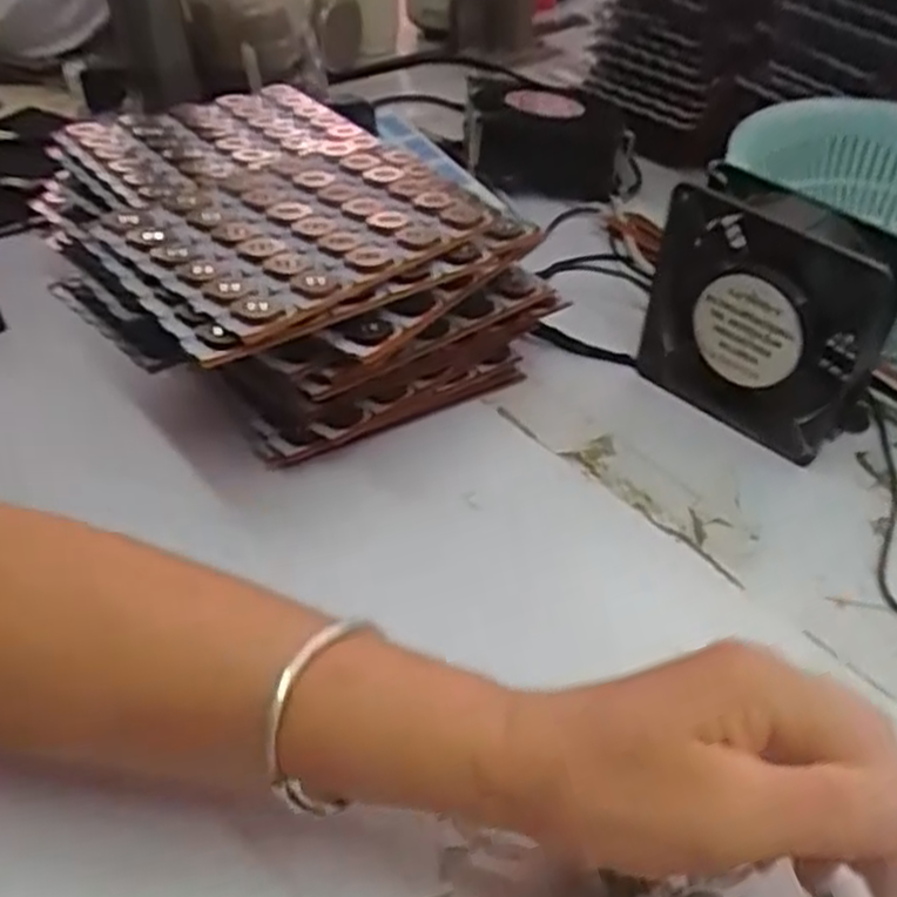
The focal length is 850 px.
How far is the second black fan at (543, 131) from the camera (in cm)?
67.8
